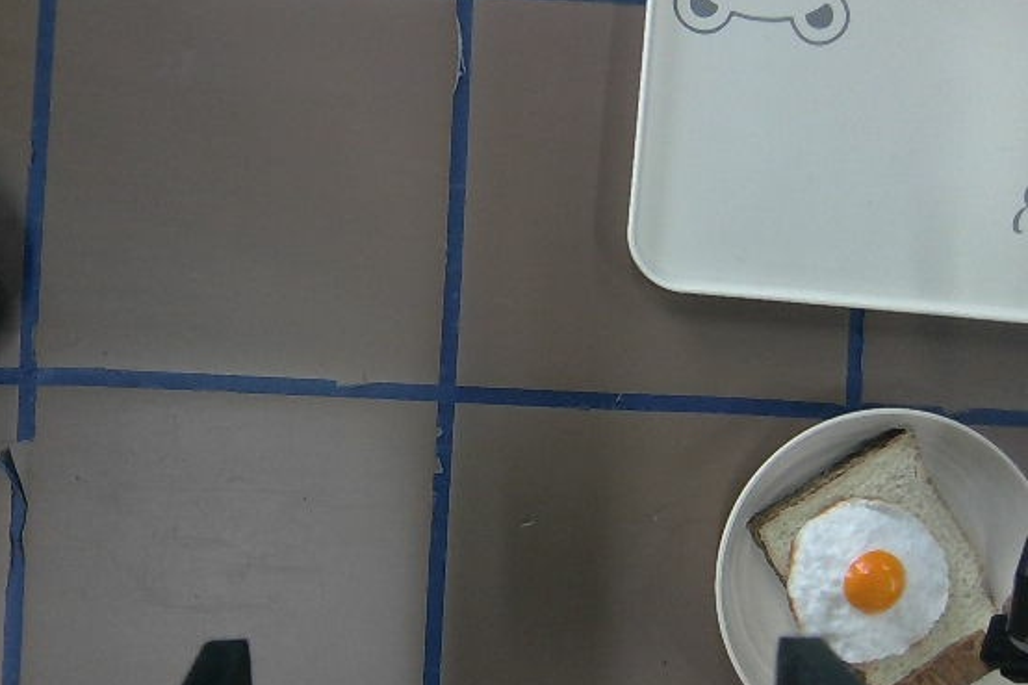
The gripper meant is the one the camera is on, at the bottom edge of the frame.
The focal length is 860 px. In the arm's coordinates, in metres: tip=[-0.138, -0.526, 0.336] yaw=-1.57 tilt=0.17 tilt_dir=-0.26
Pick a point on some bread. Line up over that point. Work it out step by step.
Bread: pixel (913, 682)
Where the gripper would land: (442, 480)
Offset right in the picture ≈ 0.267 m
Offset up in the picture ≈ -0.120 m
Picture right, in the arm's axes = (cos(yaw), sin(yaw)) = (cos(-1.57), sin(-1.57)) = (0.001, -1.000)
Picture up, in the arm's axes = (-sin(yaw), cos(yaw)) = (1.000, 0.001)
Move = offset right × picture right + offset up × picture up = 0.267 × (0.001, -1.000) + (-0.120) × (1.000, 0.001) = (-0.120, -0.267) m
Target = tip + move = (-0.138, -0.526) + (-0.120, -0.267) = (-0.258, -0.793) m
Distance to move = √((-0.120)² + (-0.267)²) = 0.293 m
Lined up before the move (within 0.02 m)? 0.293 ≥ 0.02, so no
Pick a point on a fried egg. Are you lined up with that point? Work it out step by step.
Fried egg: pixel (869, 570)
Where the gripper would land: (442, 480)
Offset right in the picture ≈ 0.233 m
Offset up in the picture ≈ -0.052 m
Picture right, in the arm's axes = (cos(yaw), sin(yaw)) = (cos(-1.57), sin(-1.57)) = (0.001, -1.000)
Picture up, in the arm's axes = (-sin(yaw), cos(yaw)) = (1.000, 0.001)
Move = offset right × picture right + offset up × picture up = 0.233 × (0.001, -1.000) + (-0.052) × (1.000, 0.001) = (-0.052, -0.233) m
Target = tip + move = (-0.138, -0.526) + (-0.052, -0.233) = (-0.190, -0.759) m
Distance to move = √((-0.052)² + (-0.233)²) = 0.239 m
Lined up (within 0.02 m)? 0.239 ≥ 0.02, so no
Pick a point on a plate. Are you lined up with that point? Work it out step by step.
Plate: pixel (980, 483)
Where the gripper would land: (442, 480)
Offset right in the picture ≈ 0.309 m
Offset up in the picture ≈ -0.007 m
Picture right, in the arm's axes = (cos(yaw), sin(yaw)) = (cos(-1.57), sin(-1.57)) = (0.001, -1.000)
Picture up, in the arm's axes = (-sin(yaw), cos(yaw)) = (1.000, 0.001)
Move = offset right × picture right + offset up × picture up = 0.309 × (0.001, -1.000) + (-0.007) × (1.000, 0.001) = (-0.007, -0.309) m
Target = tip + move = (-0.138, -0.526) + (-0.007, -0.309) = (-0.145, -0.835) m
Distance to move = √((-0.007)² + (-0.309)²) = 0.309 m
Lined up (within 0.02 m)? 0.309 ≥ 0.02, so no
